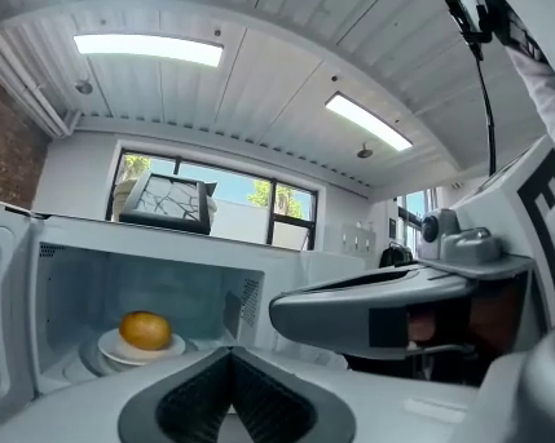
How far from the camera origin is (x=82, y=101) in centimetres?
166.0

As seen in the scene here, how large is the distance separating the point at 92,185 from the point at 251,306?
3077mm

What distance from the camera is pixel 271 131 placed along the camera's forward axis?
2.755 m

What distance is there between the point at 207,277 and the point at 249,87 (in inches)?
88.86

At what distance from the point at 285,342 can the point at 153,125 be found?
323.7 centimetres

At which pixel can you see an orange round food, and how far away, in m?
(145,329), 0.228 m

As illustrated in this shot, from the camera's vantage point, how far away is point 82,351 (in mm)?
160

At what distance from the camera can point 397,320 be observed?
0.070 m

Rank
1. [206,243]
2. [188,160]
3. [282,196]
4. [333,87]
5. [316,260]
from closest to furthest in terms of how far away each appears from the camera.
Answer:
[206,243] → [316,260] → [333,87] → [188,160] → [282,196]

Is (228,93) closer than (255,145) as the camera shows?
Yes

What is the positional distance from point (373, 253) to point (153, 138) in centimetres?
444.3

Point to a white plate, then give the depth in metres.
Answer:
(122, 353), 0.197 metres

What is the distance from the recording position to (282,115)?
7.996ft

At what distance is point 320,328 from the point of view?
8.8 centimetres

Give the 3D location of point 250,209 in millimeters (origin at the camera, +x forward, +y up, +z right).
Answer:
(3226, 198, -440)

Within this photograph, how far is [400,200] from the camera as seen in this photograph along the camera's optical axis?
14.572 ft

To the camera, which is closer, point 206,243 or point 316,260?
point 206,243

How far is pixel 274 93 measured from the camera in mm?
2086

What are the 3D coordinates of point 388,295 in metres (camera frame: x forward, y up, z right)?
(0.075, -0.028, 0.047)
